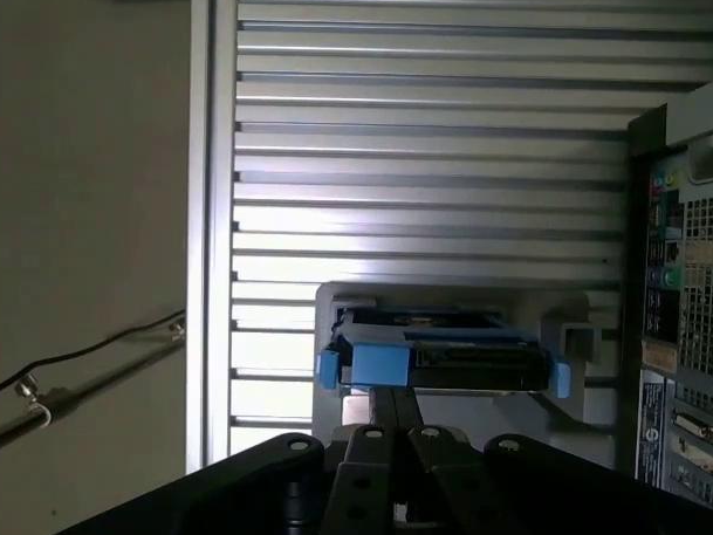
What's the extra depth of the spot at pixel (x=60, y=503) beyond the spot at pixel (x=479, y=178), in millimeters?
864
Which has the larger distance to the camera, the disk near (x=440, y=355) or the spot at pixel (x=301, y=482)?
disk near (x=440, y=355)
Checking: how far is the disk near (x=440, y=355) from the spot at pixel (x=60, y=503), in millimeters?
1443
